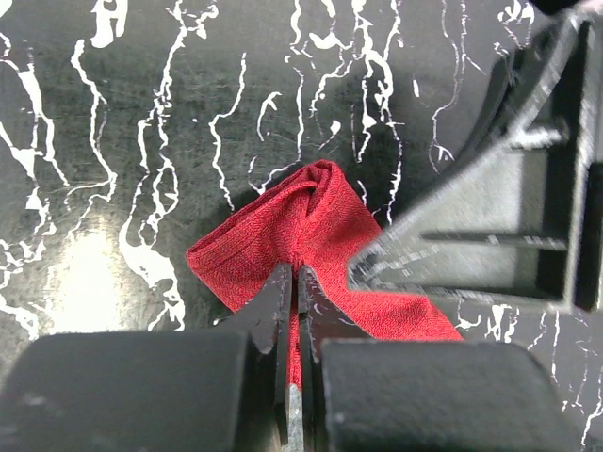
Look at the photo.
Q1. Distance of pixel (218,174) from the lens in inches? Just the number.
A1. 7.3

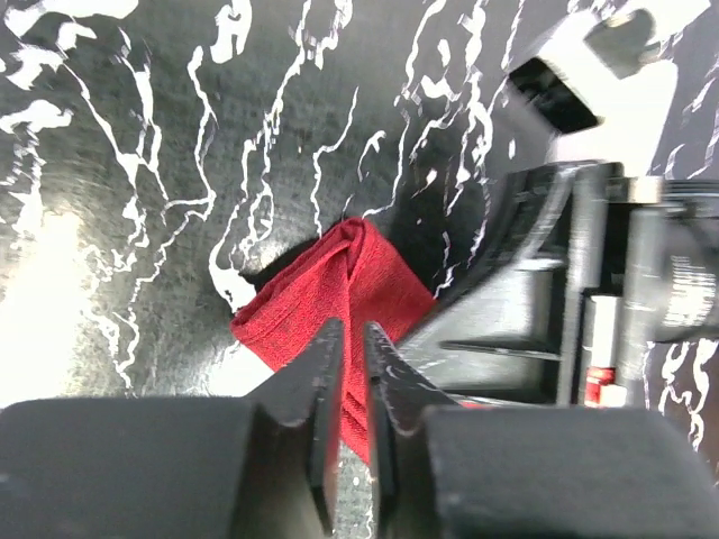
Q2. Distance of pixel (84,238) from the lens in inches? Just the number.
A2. 7.2

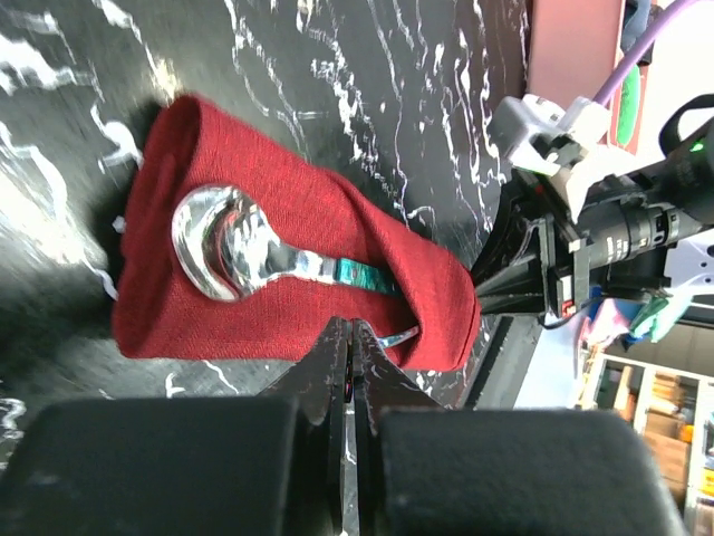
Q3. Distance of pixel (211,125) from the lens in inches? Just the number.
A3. 5.7

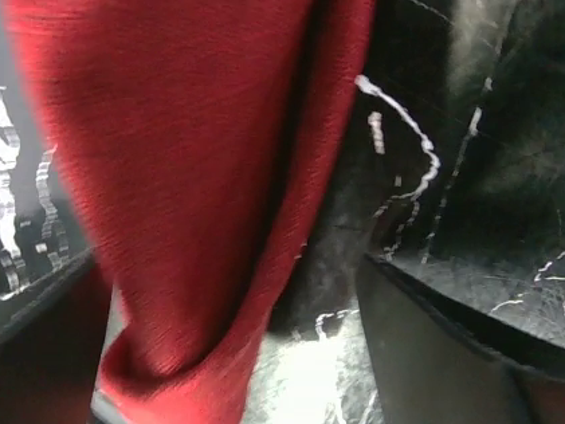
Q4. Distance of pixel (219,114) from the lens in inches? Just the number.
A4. 3.9

